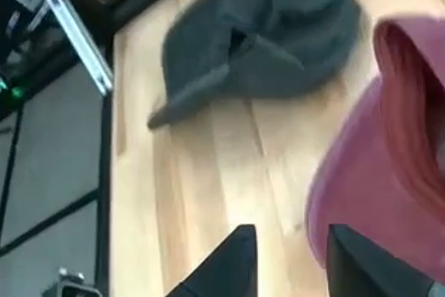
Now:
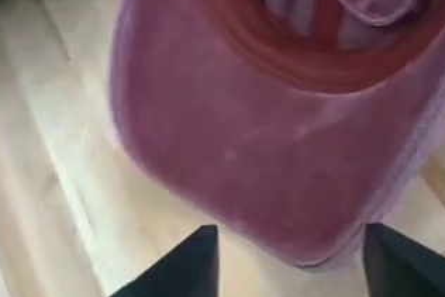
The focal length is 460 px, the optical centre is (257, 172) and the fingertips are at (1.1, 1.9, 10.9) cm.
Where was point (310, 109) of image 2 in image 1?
out of view
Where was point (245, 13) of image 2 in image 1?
[421, 165]
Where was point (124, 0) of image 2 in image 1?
[335, 139]
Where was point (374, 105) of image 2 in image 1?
out of view
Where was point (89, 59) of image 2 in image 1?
[279, 160]
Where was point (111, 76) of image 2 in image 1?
[313, 187]
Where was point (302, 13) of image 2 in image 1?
out of view
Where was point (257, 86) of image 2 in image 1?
[417, 217]
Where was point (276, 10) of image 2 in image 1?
[443, 166]
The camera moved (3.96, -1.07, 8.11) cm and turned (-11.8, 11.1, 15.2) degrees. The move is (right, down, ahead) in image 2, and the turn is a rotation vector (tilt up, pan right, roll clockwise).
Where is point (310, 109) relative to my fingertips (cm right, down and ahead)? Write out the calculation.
Match in image 1: out of view, so can't triangulate
Depth: about 20.7 cm
Right of the camera = (x - centre x) * depth / focal length = (310 - 257) * 20.7 / 460 = 2.4 cm
Down from the camera = (y - centre y) * depth / focal length = (109 - 172) * 20.7 / 460 = -2.8 cm
From the fingertips = (right, down, depth) - fingertips = (2.4, -2.8, 20.7) - (1.1, 1.9, 10.9) = (1.3, -4.7, 9.8) cm
Would the fingertips close on that exact spot? no
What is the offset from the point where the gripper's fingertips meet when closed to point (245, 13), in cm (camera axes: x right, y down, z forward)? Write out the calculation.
Match in image 1: (421, 165)
Lens distortion: small
With the camera's turn undone = (421, 165) rotated by (11.8, -11.1, -15.2) degrees = (310, 41)
Shift in x = 310 - 245 = 65 px
Pixels from centre = 310 - 257 = 53 px
Depth = (focal length * move right - pixels from centre * move ahead) / shift = (460 * 3.96 - 53 * 8.11) / 65 = (1821.6 - 429.83) / 65 = 1391.77 / 65 = 21.4 cm
Right of the camera = (x - centre x) * depth / focal length = (245 - 257) * 21.4 / 460 = -0.6 cm
Down from the camera = (y - centre y) * depth / focal length = (13 - 172) * 21.4 / 460 = -7.4 cm
From the fingertips = (right, down, depth) - fingertips = (-0.6, -7.4, 21.4) - (1.1, 1.9, 10.9) = (-1.7, -9.3, 10.5) cm
Would the fingertips close on that exact spot? no
